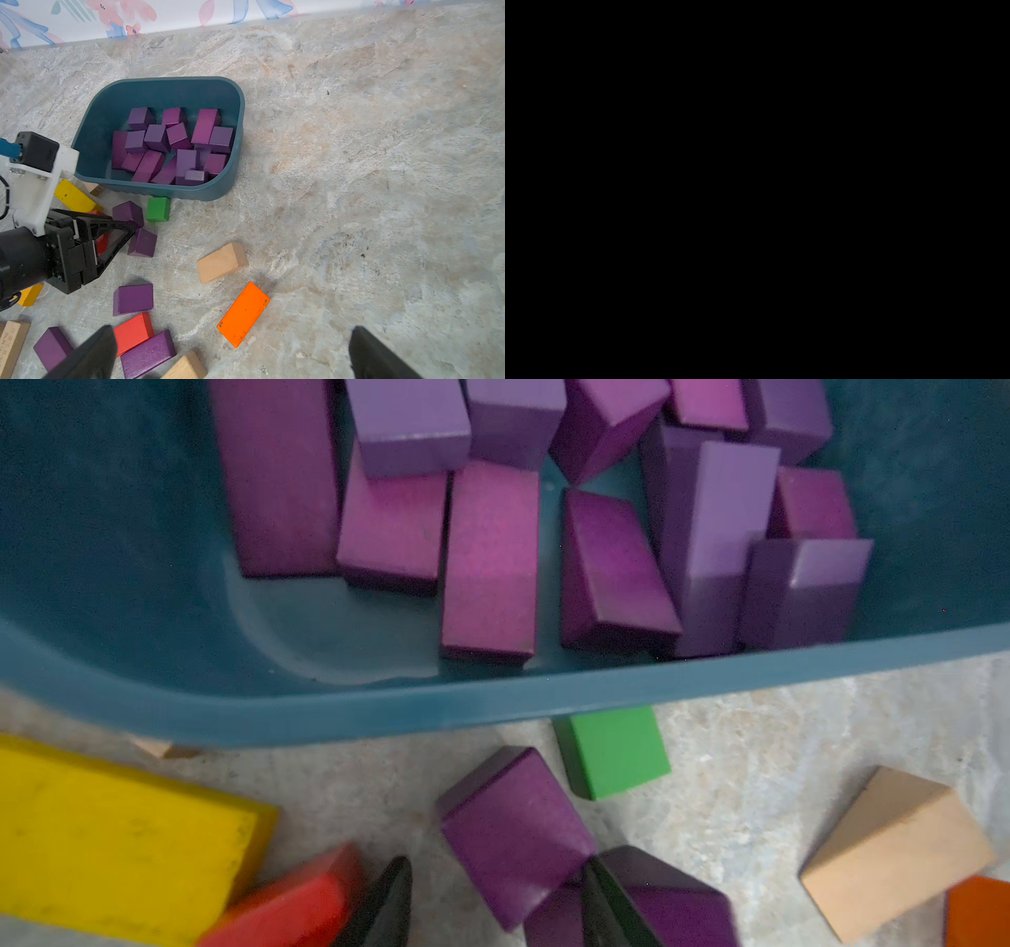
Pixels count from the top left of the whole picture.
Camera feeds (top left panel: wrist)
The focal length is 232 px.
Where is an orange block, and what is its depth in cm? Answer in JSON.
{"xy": [243, 314], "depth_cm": 26.6}
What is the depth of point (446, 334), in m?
0.25
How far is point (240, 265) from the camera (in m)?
0.29
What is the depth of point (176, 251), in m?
0.34
